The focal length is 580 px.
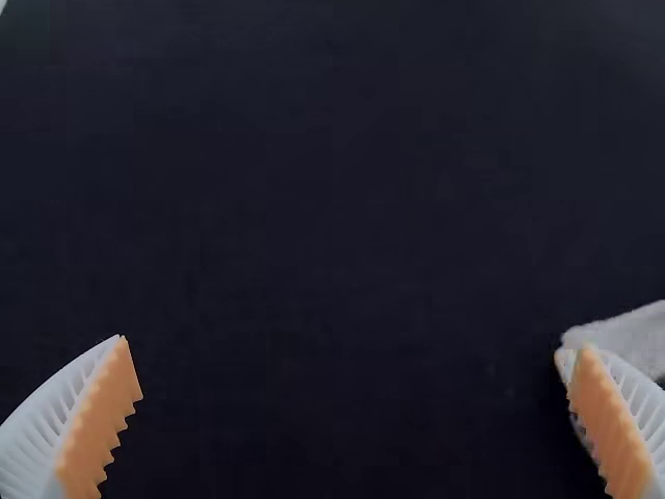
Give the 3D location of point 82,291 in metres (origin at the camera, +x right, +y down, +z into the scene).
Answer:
(-0.132, 0.015, 0.246)

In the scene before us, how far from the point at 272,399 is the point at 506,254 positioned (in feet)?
0.502

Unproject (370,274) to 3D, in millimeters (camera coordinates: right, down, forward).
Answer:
(6, 7, 285)

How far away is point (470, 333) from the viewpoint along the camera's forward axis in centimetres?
27.5

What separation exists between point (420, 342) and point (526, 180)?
0.479ft

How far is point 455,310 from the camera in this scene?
28.1cm

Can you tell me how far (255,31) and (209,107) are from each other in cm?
10.0

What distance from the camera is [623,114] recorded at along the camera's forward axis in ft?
1.438

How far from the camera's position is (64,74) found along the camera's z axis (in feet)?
1.104

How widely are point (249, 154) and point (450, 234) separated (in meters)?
0.121

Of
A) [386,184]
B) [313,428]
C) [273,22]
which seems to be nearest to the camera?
[313,428]

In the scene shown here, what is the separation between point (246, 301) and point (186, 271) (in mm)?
34

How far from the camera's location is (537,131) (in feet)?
1.275

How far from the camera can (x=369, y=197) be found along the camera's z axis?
315 millimetres

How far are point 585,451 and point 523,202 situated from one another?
0.160m

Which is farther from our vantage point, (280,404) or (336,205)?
(336,205)

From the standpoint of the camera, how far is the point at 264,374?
0.243 m

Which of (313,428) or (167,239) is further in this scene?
(167,239)

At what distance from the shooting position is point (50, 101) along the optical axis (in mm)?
318

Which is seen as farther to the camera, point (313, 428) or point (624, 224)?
point (624, 224)

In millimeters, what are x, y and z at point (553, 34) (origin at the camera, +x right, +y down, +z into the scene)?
(195, -225, 503)

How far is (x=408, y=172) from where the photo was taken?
334 mm

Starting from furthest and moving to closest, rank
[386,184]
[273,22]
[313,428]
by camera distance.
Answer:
[273,22]
[386,184]
[313,428]
